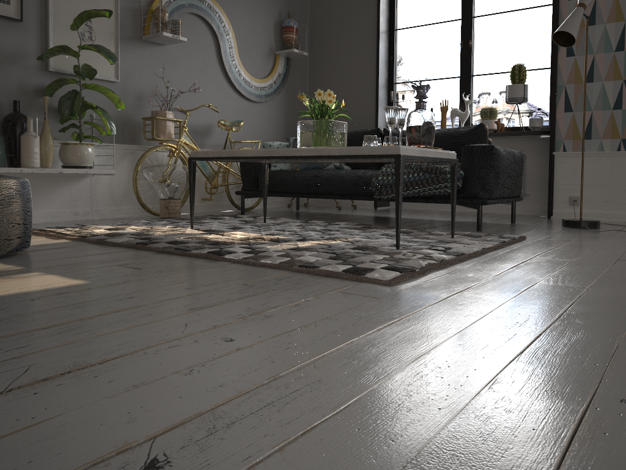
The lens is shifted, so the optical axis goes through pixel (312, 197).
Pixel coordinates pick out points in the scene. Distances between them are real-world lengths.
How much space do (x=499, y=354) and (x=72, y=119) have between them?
3.61 meters

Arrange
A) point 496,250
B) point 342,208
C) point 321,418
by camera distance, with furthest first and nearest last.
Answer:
point 342,208, point 496,250, point 321,418

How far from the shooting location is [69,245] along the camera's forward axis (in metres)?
2.71

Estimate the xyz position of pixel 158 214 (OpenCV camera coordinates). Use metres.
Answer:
(-1.28, 0.14, 4.48)

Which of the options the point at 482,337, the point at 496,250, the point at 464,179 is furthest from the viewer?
the point at 464,179

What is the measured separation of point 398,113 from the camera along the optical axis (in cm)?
294

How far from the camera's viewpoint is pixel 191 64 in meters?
4.98

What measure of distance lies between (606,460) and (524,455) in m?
0.10

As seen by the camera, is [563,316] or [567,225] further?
[567,225]

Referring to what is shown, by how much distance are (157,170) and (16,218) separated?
1838 mm

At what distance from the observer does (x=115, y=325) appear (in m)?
1.29

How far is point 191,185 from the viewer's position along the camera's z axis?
11.0 feet

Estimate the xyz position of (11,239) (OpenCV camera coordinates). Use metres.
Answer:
(-1.27, 0.17, 2.27)

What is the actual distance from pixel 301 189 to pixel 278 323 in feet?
10.1

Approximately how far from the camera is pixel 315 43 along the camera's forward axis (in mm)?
6364

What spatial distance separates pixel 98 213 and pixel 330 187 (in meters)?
1.83

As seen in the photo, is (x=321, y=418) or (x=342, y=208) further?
(x=342, y=208)

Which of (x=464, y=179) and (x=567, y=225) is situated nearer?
(x=464, y=179)

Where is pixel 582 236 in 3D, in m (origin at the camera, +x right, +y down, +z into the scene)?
(1.71, 0.24, 3.44)

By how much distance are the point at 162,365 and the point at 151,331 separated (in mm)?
234

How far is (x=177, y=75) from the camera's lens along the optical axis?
486 cm

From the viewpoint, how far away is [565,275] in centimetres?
204

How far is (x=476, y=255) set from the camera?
2.47m
